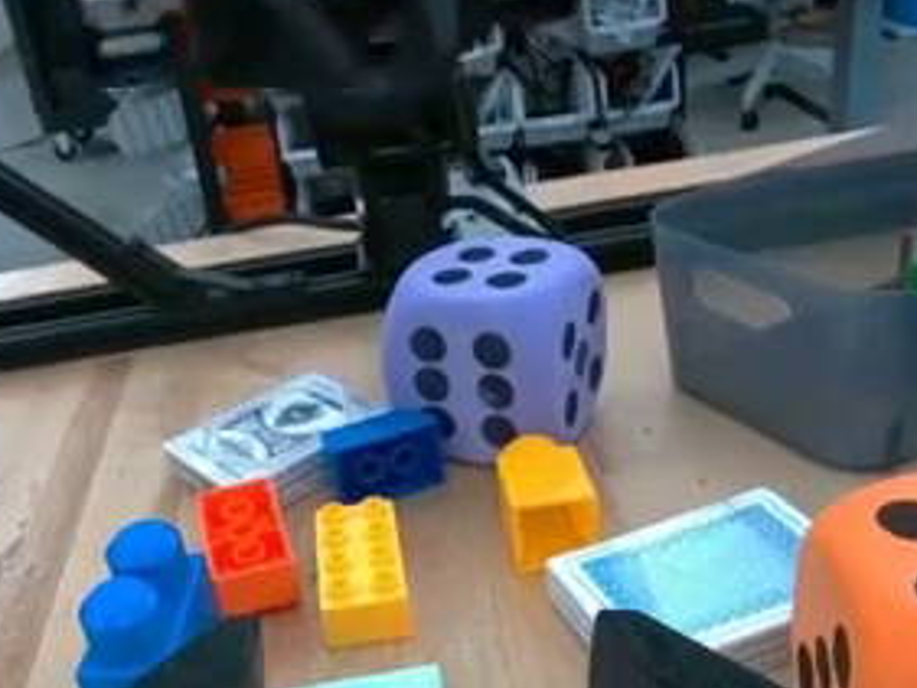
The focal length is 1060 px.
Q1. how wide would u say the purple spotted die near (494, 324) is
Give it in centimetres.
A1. It measures about 9.8 centimetres.

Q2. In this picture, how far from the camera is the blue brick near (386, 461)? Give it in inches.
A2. 17.9 inches or so.

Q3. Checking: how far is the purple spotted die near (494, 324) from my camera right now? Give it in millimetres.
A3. Looks like 429 millimetres.

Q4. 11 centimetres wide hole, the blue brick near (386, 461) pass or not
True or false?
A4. True.

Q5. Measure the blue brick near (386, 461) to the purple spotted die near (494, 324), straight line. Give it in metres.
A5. Roughly 0.074 metres in a straight line.

